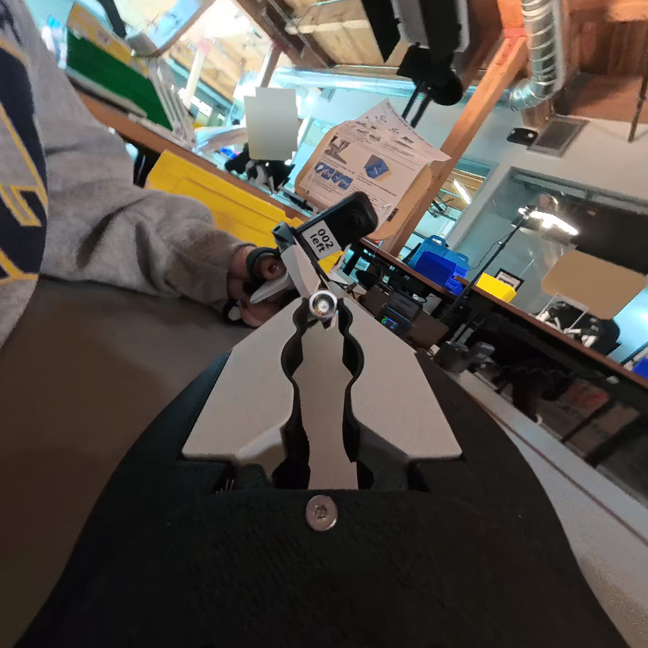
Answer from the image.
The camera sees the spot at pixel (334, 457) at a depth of 21.3 cm.
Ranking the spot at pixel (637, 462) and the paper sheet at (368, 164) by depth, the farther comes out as the spot at pixel (637, 462).
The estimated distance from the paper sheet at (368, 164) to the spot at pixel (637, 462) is 393.8 cm.
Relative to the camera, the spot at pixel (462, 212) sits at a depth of 394.4 cm.
